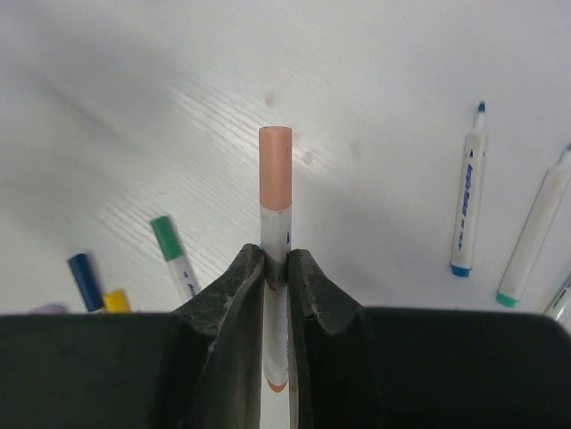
Question: how far is the white pen seen at <476, 138> from the blue cap seen at <80, 265> in real life
Answer: Roughly 0.281 metres

Question: please estimate depth for the green cap seen at <163, 228>
Answer: Roughly 0.240 metres

Question: How wide is the white pen seen at <476, 138>, for grasping purposes?
Answer: Roughly 0.013 metres

Question: Find the depth of the yellow cap seen at <116, 299>.
Answer: Roughly 0.247 metres

Question: how long the white pen seen at <476, 138> is?
Answer: Roughly 0.112 metres

